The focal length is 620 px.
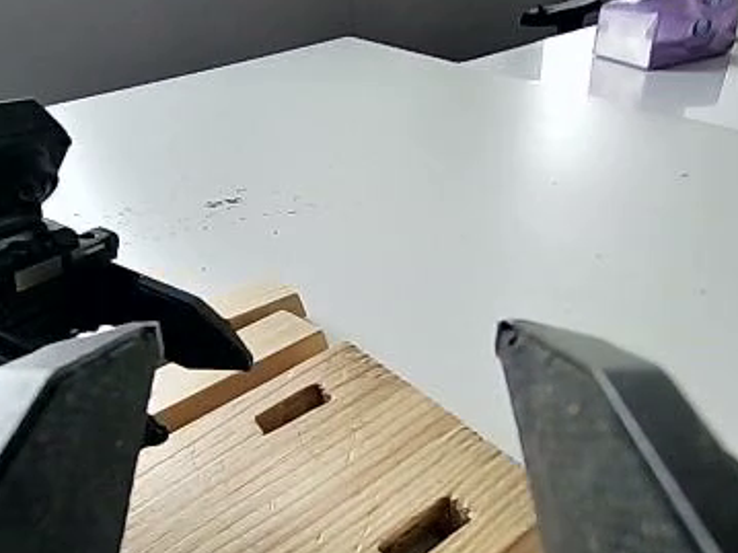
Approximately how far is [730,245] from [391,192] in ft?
0.78

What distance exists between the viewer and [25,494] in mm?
65

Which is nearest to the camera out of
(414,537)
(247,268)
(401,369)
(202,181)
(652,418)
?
(652,418)

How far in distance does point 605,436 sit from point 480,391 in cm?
23.5

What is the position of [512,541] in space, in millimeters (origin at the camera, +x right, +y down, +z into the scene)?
(47, 88, 204)

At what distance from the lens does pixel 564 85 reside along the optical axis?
27.02 inches

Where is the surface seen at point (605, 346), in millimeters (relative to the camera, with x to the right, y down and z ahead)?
(32, 9, 84)

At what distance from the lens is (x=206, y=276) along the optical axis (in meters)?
0.42

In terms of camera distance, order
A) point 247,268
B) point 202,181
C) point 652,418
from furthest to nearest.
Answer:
point 202,181, point 247,268, point 652,418

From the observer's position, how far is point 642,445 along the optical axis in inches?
2.57

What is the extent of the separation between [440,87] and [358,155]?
20.1 centimetres

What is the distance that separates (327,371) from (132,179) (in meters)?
0.38

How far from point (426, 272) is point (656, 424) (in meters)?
0.33

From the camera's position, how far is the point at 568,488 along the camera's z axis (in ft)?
0.26

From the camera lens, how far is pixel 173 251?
45.5cm

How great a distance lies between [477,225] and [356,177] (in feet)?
0.44

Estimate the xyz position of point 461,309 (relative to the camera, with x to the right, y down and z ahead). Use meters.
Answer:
(0.053, 0.019, 0.361)

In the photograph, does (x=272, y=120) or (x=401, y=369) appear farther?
(x=272, y=120)

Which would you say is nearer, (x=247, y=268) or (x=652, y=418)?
(x=652, y=418)

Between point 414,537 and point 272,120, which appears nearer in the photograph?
point 414,537

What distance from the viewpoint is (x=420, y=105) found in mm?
676

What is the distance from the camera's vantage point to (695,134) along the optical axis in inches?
21.20

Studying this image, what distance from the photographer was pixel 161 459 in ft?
0.83
